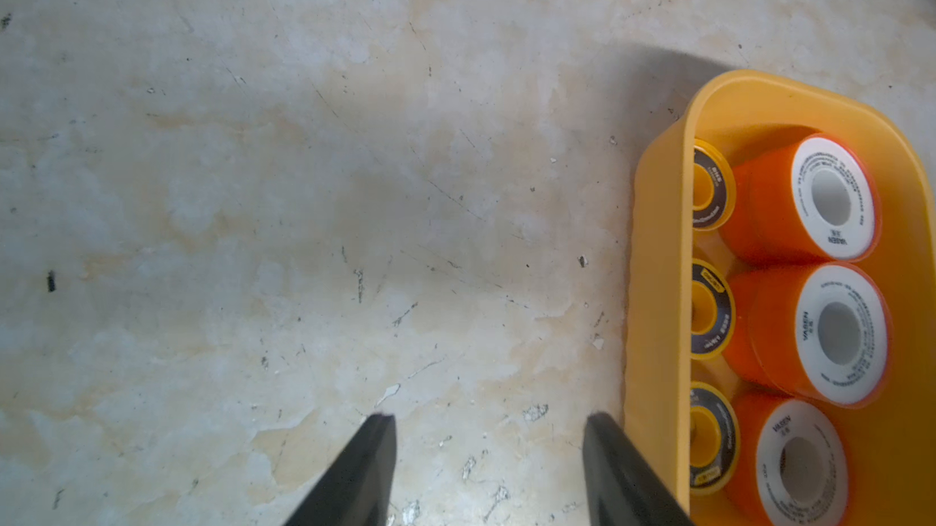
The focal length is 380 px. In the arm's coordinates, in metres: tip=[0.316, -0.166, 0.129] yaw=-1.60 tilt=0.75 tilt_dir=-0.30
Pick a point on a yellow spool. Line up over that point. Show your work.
Yellow spool: at (715, 431)
Spot straight below the gripper: (448, 370)
Offset right in the picture ≈ 0.145 m
Offset up in the picture ≈ -0.032 m
Picture right, in the arm's axes = (cos(yaw), sin(yaw)) = (cos(-1.60), sin(-1.60)) = (-0.029, -1.000)
Picture up, in the arm's axes = (-sin(yaw), cos(yaw)) = (1.000, -0.029)
Move = offset right × picture right + offset up × picture up = 0.145 × (-0.029, -1.000) + (-0.032) × (1.000, -0.029) = (-0.036, -0.144) m
Target = tip + move = (0.316, -0.166) + (-0.036, -0.144) = (0.280, -0.310) m
Distance to move = √((-0.036)² + (-0.144)²) = 0.148 m
Lined up before the move (within 0.02 m)? 0.148 ≥ 0.02, so no
